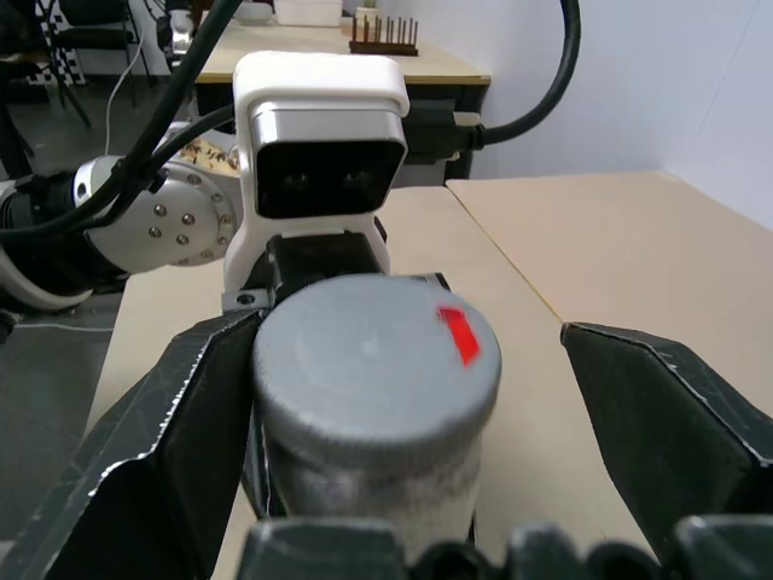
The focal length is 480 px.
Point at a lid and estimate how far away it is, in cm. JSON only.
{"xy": [373, 363], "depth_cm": 8.5}
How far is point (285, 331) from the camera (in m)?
0.092
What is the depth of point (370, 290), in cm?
10.3
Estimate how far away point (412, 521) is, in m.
0.083
